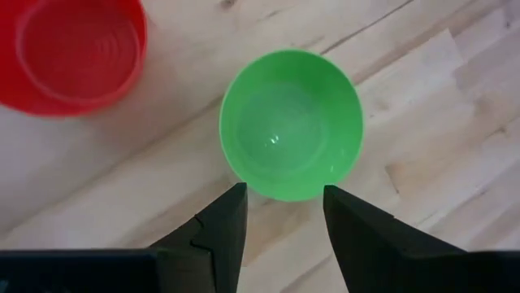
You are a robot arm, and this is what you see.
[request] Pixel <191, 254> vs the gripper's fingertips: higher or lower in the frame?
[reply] lower
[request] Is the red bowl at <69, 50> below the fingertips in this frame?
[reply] no
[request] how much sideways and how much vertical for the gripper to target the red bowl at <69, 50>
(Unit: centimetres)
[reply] left: 16.8 centimetres; up: 5.8 centimetres
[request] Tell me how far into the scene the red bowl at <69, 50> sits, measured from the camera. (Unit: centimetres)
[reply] 21.2 centimetres
